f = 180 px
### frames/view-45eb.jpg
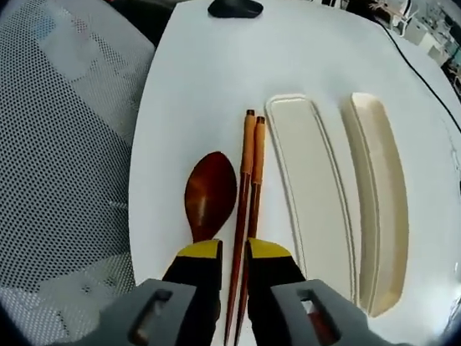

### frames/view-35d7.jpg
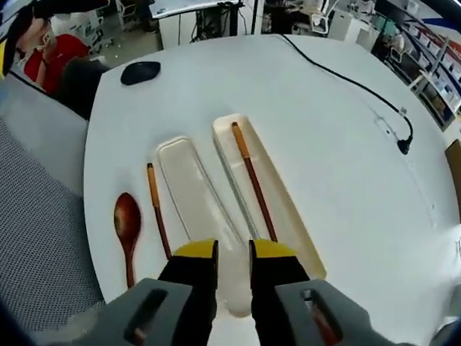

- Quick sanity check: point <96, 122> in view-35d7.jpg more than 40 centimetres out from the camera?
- no
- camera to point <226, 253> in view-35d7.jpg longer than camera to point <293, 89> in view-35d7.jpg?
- no
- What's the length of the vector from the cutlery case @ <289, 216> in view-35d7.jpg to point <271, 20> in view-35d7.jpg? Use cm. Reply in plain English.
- Around 257.7 centimetres.
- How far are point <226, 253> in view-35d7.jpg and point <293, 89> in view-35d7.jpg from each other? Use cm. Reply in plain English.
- It's about 31.3 centimetres.
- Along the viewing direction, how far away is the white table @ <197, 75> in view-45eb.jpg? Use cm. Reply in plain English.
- 18.1 centimetres.
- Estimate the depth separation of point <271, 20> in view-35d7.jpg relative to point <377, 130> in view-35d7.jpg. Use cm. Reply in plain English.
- Around 137.5 centimetres deeper.
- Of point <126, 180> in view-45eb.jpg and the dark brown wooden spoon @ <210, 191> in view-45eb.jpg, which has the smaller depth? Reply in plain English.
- The dark brown wooden spoon @ <210, 191> in view-45eb.jpg, by the look of it.
